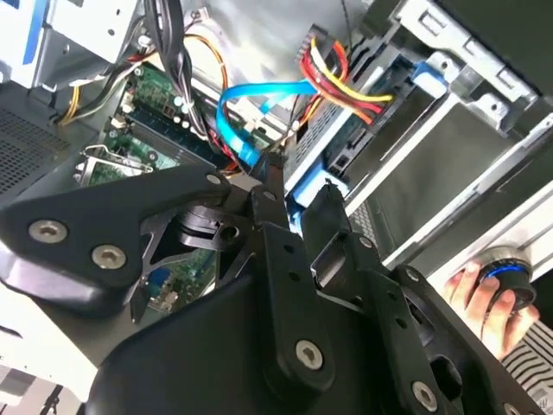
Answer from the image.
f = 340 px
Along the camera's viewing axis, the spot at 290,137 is 288 millimeters out.
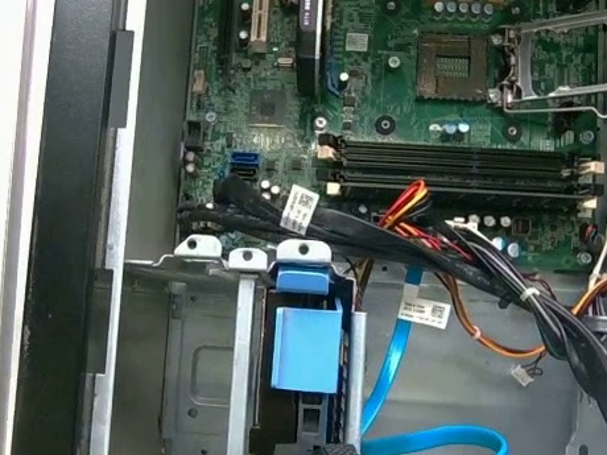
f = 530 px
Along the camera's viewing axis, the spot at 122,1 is 167 millimeters out.
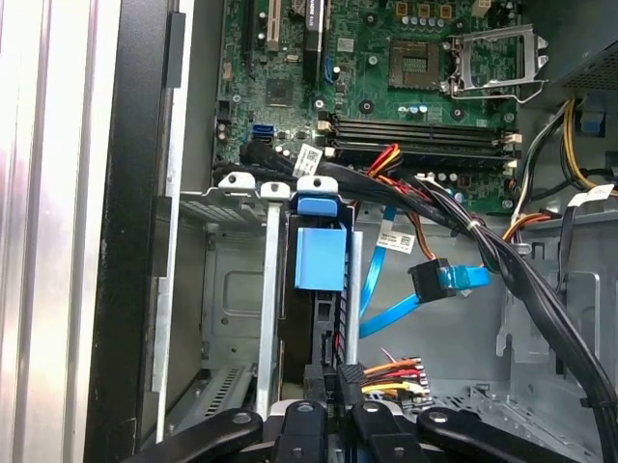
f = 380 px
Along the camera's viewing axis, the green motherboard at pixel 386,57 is 313 millimeters out.
